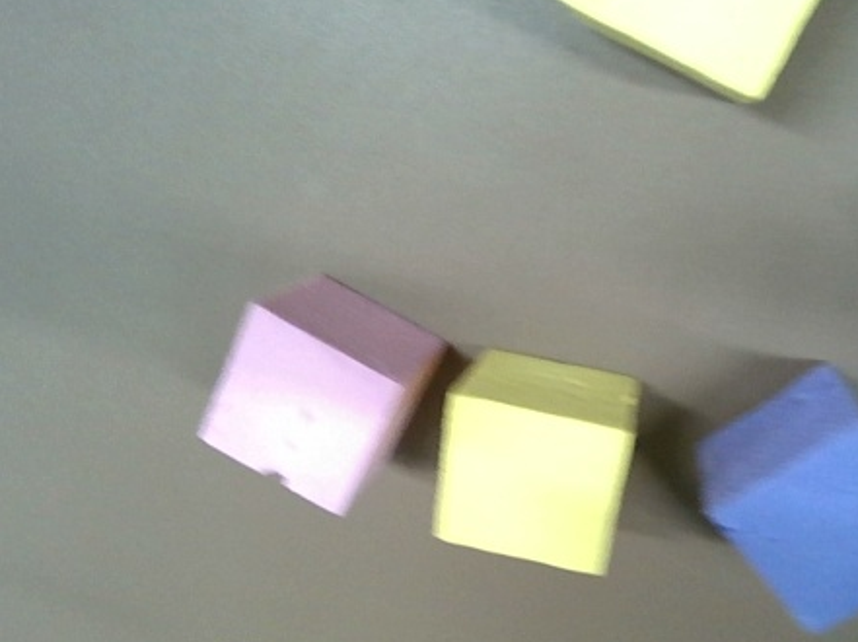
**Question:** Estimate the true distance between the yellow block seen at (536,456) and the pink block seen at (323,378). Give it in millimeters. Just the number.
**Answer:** 80

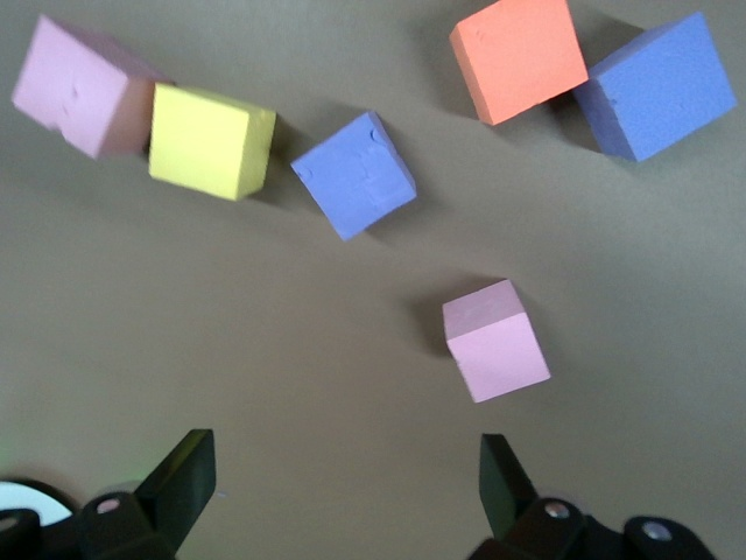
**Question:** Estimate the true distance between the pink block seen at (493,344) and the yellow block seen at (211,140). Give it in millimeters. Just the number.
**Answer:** 238

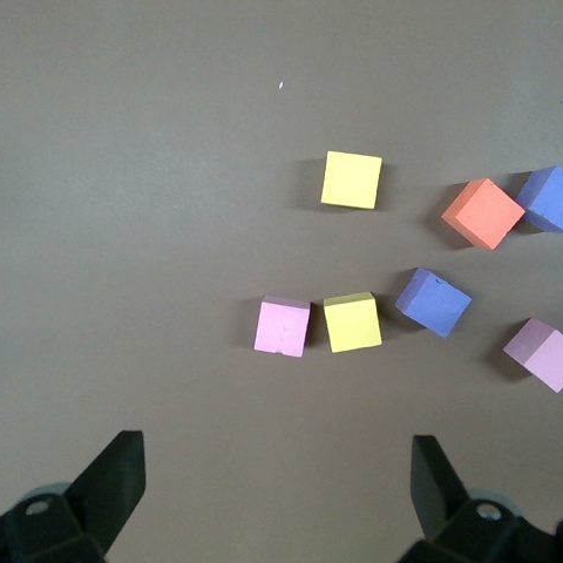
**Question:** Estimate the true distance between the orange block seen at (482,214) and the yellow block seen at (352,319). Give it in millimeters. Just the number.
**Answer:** 200

